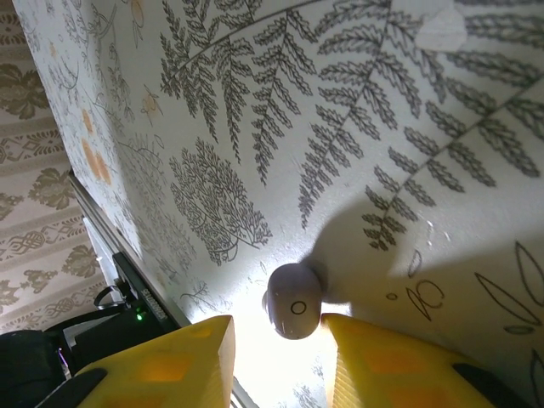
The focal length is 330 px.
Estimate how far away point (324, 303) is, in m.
0.096
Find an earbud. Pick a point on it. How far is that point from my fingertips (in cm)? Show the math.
Where the fingertips would meet: pixel (278, 330), depth ≈ 9.3 cm
Earbud: pixel (291, 299), depth ≈ 8.7 cm
Forward = object depth - fingertip depth = 8.7 - 9.3 = -0.6 cm
Right of the fingertips ≈ 0.3 cm
Down from the fingertips ≈ -1.0 cm
Straight-line distance = sqrt(forward^2 + right^2 + down^2) = sqrt((-0.6)^2 + 0.3^2 + (-1.0)^2) = 1.2 cm
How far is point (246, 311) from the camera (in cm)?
14.2
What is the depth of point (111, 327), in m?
0.273
